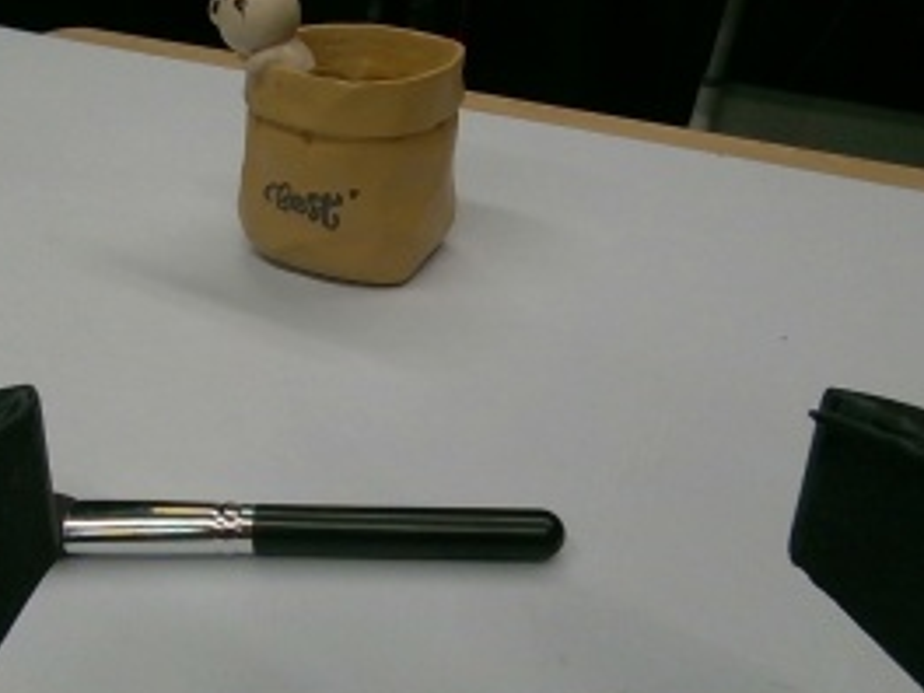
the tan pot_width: 74 mm.
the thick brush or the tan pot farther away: The tan pot.
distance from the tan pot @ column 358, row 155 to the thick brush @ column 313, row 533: 134 mm.
